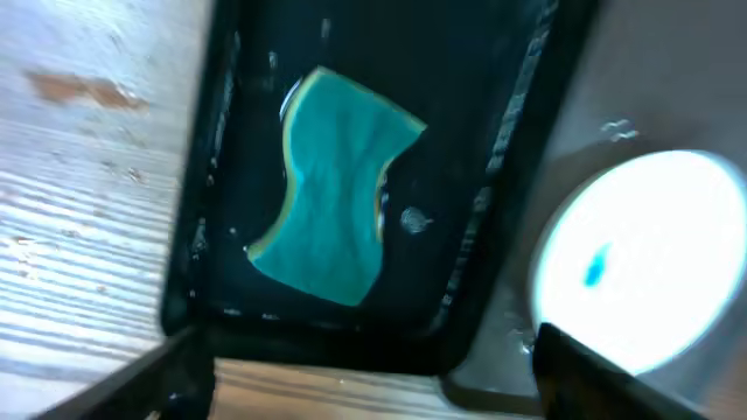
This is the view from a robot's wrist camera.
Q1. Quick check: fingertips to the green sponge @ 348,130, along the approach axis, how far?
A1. Roughly 13.3 centimeters.

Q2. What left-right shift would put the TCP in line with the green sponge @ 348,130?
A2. Approximately 1.4 centimeters to the left.

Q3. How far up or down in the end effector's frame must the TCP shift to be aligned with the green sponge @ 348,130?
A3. Go 2.1 centimeters up.

